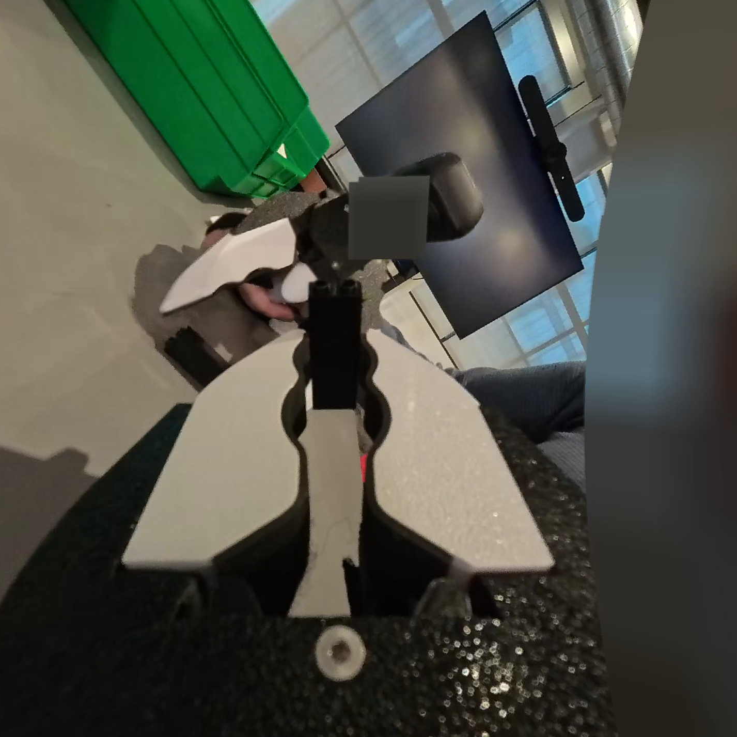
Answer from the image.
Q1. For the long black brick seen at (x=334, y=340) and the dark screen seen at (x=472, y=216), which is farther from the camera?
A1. That would be the dark screen.

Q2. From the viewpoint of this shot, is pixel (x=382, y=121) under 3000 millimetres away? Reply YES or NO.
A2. YES

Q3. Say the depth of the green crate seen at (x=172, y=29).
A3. Roughly 329 millimetres.

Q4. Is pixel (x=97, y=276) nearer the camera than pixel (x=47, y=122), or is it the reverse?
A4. The nearer one is pixel (x=97, y=276).

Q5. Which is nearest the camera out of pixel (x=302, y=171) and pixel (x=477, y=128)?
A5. Pixel (x=302, y=171), I think.

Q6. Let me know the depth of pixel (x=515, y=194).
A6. I'd say 2702 millimetres.

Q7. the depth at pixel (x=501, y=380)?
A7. About 443 millimetres from the camera.

